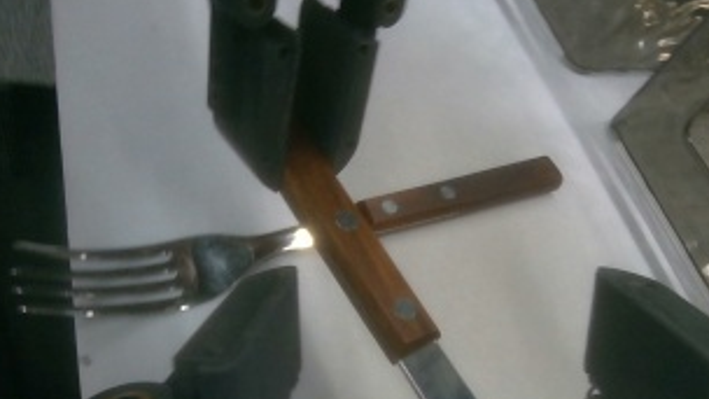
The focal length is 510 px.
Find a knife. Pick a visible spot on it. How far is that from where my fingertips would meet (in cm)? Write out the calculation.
Where the fingertips would meet: pixel (437, 305), depth ≈ 11.2 cm
Knife: pixel (397, 318), depth ≈ 12.4 cm
Ahead = object depth - fingertip depth = 12.4 - 11.2 = 1.2 cm
Right of the fingertips ≈ -0.9 cm
Down from the fingertips ≈ 0.4 cm
Distance = √(ahead² + right² + down²) = √(1.2² + (-0.9)² + 0.4²) = 1.6 cm
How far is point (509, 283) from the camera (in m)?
0.203
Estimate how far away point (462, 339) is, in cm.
18.6
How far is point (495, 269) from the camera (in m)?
0.204
